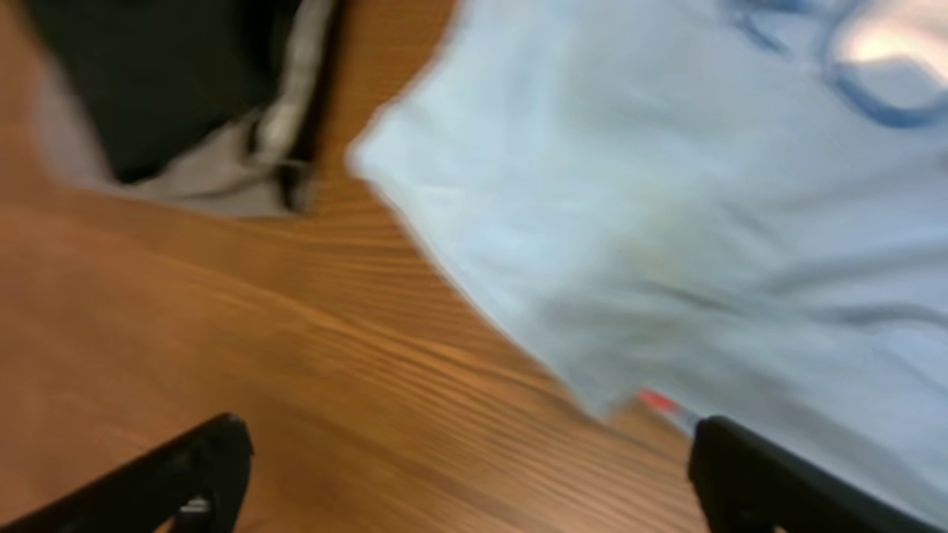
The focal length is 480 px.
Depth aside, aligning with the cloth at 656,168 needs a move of 0.088 m right and 0.018 m up.
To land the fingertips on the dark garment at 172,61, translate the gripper 0.174 m left, 0.064 m up and 0.228 m forward.
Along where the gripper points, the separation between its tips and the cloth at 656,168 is 0.157 m.
